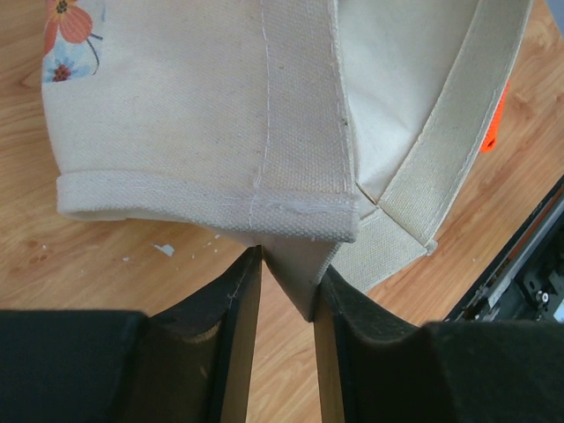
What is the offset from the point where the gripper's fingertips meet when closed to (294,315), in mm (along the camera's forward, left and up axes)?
(144, -7, -68)

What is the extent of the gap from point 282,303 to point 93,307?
14.1cm

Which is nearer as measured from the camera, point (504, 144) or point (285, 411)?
point (285, 411)

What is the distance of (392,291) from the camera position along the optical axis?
1.101ft

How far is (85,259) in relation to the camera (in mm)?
236

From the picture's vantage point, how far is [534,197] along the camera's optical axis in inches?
17.29

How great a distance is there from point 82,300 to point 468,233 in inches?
14.88

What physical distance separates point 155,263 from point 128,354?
236mm

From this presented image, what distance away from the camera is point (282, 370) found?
0.284 metres

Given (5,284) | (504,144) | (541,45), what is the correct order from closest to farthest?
(5,284), (504,144), (541,45)

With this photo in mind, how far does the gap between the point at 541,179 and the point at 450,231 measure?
0.610 ft

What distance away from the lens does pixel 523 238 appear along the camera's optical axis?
1.381ft

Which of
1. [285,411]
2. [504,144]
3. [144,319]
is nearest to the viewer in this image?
[144,319]

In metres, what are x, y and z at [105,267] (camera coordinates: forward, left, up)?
(0.241, 0.128, -0.037)

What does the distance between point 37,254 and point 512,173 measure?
497 mm

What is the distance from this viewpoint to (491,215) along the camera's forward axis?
0.403 meters

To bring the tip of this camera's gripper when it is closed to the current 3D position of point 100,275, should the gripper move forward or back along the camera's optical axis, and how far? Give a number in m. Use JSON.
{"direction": "forward", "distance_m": 0.090}

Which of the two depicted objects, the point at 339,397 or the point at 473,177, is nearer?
the point at 339,397

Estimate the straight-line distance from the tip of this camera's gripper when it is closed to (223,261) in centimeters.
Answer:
13.6

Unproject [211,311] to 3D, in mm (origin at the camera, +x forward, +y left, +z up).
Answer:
(80, 18, -23)

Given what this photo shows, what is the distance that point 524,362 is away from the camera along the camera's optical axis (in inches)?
1.26

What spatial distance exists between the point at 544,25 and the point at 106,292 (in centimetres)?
64.1

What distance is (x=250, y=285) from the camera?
104 millimetres

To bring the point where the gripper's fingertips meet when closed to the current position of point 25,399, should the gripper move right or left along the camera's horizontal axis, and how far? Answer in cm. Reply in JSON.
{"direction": "left", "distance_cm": 2.2}

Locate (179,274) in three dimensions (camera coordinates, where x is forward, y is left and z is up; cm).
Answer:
(26.0, 8.2, -4.5)

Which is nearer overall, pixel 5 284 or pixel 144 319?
pixel 144 319

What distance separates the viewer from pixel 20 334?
33 mm
